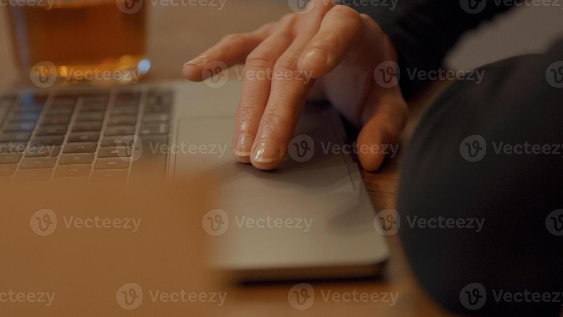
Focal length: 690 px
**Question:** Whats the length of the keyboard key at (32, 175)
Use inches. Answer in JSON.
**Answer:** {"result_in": 0.6}

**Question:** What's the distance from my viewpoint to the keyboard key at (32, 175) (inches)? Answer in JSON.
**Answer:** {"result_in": 12.0}

